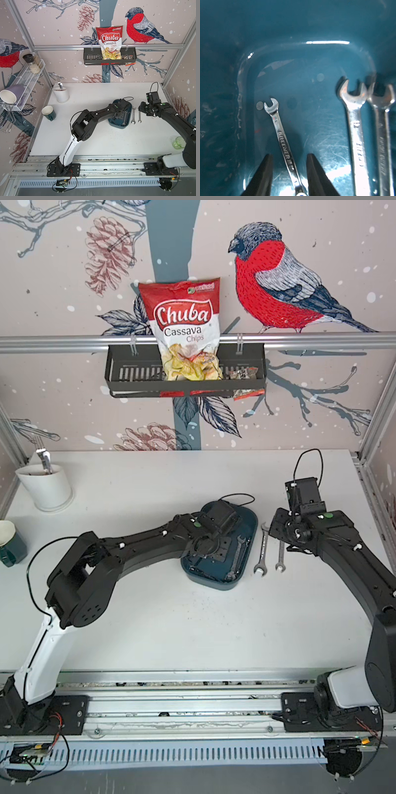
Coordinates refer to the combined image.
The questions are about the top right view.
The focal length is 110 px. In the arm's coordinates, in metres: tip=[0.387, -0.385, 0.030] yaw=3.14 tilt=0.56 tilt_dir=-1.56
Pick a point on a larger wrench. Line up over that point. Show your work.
Larger wrench: pixel (353, 122)
Spot straight below the gripper: (290, 152)
Gap right in the image ~ 0.061 m
Gap up in the image ~ 0.027 m
Image right, in the arm's axes = (cos(yaw), sin(yaw)) = (cos(3.14), sin(3.14)) = (-1.000, 0.002)
Image up, in the arm's axes = (-sin(yaw), cos(yaw)) = (-0.002, -1.000)
Move = gap right * image right + gap up * image up = 0.061 * (-1.000, 0.002) + 0.027 * (-0.002, -1.000) = (-0.061, -0.027) m
Goal = tip + move = (0.387, -0.385) + (-0.061, -0.027) = (0.326, -0.412) m
Distance to move = sqrt((-0.061)**2 + (-0.027)**2) = 0.067 m
Already lined up (within 0.02 m)? 0.067 >= 0.02, so no
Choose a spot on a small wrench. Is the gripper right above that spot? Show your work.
Small wrench: pixel (284, 144)
Spot straight below the gripper: (290, 152)
Gap right in the image ~ -0.006 m
Gap up in the image ~ 0.007 m
Image right, in the arm's axes = (cos(yaw), sin(yaw)) = (cos(3.14), sin(3.14)) = (-1.000, 0.002)
Image up, in the arm's axes = (-sin(yaw), cos(yaw)) = (-0.002, -1.000)
Move = gap right * image right + gap up * image up = -0.006 * (-1.000, 0.002) + 0.007 * (-0.002, -1.000) = (0.006, -0.007) m
Goal = tip + move = (0.387, -0.385) + (0.006, -0.007) = (0.393, -0.392) m
Distance to move = sqrt(0.006**2 + (-0.007)**2) = 0.009 m
Lined up (within 0.02 m)? 0.009 < 0.02, so yes
